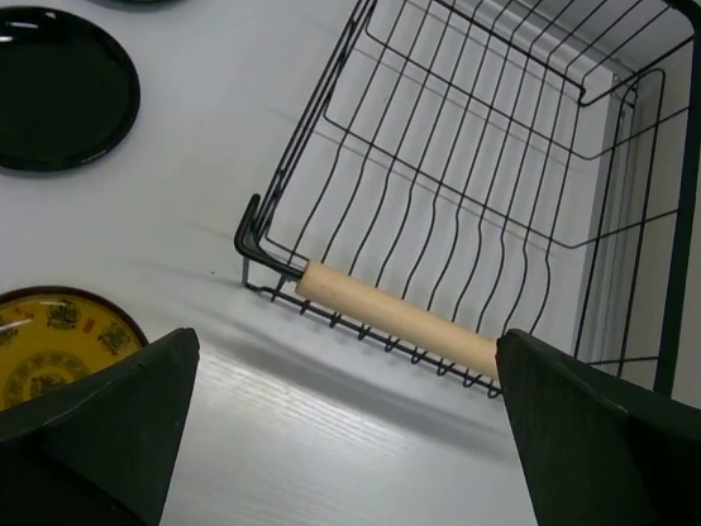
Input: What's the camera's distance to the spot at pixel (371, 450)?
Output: 41.3 centimetres
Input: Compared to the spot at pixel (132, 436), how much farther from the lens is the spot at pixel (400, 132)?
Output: 40.2 centimetres
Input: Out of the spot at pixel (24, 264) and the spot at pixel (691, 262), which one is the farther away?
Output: the spot at pixel (691, 262)
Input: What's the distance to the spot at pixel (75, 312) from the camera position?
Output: 36.9 centimetres
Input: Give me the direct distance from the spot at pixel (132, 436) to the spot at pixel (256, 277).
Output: 32.0 centimetres
